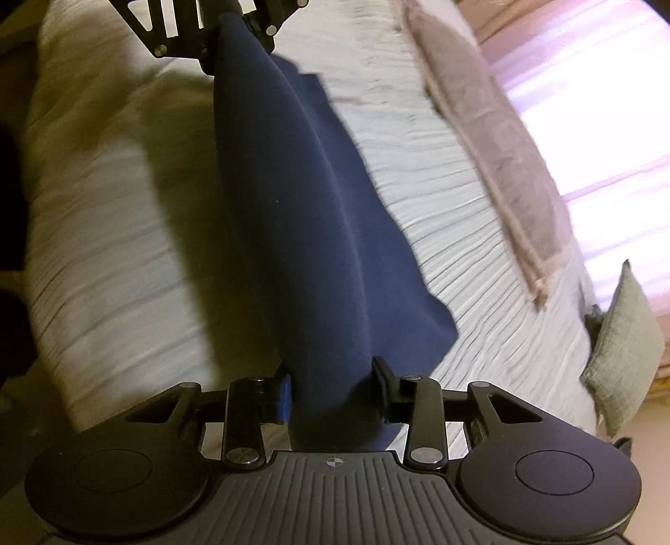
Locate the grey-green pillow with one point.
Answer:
[624, 352]

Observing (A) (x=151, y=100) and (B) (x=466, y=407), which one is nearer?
(B) (x=466, y=407)

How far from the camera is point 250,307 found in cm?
22.8

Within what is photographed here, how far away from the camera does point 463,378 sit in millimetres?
382

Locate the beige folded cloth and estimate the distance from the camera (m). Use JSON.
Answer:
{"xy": [494, 138], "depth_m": 0.520}

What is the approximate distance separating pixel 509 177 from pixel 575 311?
535mm

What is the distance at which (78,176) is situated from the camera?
167 millimetres

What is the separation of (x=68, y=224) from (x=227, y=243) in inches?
5.09

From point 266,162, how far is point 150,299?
0.135 meters

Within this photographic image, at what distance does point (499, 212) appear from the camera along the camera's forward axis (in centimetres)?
55.4

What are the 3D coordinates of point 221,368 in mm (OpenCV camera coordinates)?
(-77, 56, 208)

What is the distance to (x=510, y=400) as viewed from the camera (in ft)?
0.249

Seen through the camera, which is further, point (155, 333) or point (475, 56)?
point (475, 56)

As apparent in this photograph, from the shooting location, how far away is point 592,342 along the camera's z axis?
75.8 cm

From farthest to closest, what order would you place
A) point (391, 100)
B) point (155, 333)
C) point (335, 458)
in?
point (391, 100) → point (155, 333) → point (335, 458)

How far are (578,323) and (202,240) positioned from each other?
102.3cm

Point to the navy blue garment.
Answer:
(302, 209)

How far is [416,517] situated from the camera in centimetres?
4.1

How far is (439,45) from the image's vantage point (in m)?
0.476

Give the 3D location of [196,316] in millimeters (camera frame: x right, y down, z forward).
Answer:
(-95, 19, 206)
